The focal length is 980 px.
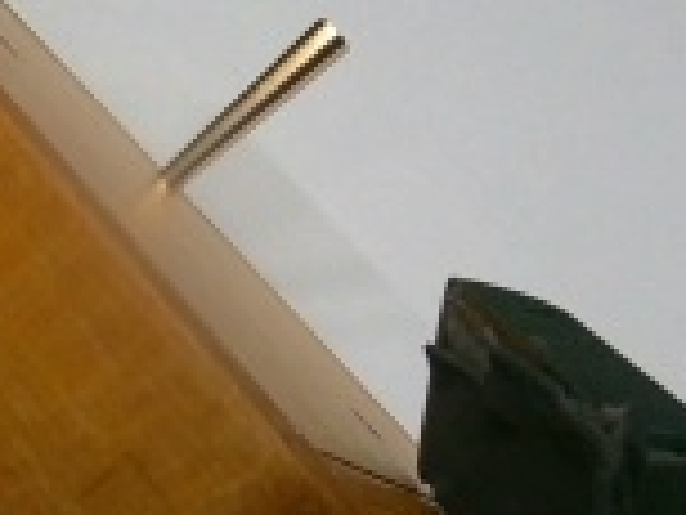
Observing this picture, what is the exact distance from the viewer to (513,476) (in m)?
0.08

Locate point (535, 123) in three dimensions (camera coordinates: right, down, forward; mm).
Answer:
(50, -36, 288)

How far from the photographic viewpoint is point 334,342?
203mm

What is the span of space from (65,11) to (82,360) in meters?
0.21

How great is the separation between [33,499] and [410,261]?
6.81 inches

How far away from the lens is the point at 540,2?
0.34 metres

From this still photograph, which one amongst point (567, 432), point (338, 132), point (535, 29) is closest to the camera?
point (567, 432)

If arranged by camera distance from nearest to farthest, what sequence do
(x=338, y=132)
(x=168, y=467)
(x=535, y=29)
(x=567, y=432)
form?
(x=168, y=467), (x=567, y=432), (x=338, y=132), (x=535, y=29)

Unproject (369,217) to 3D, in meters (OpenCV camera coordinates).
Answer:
(0.005, -0.009, 0.235)

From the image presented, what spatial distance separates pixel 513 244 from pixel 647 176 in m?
0.06

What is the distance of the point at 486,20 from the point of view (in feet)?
1.06

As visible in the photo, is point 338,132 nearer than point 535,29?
Yes

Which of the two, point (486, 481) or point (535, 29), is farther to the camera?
point (535, 29)

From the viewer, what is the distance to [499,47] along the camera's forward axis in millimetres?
314

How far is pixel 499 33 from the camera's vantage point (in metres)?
0.32

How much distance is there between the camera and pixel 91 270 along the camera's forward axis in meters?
0.06

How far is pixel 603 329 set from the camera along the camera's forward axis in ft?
0.77

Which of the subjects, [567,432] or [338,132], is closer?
[567,432]

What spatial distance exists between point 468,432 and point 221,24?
205 mm

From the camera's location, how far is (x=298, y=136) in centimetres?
24.8

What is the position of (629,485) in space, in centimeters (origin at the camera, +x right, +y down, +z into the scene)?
(1.9, 1.6, 7.4)

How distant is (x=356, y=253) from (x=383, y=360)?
31 millimetres
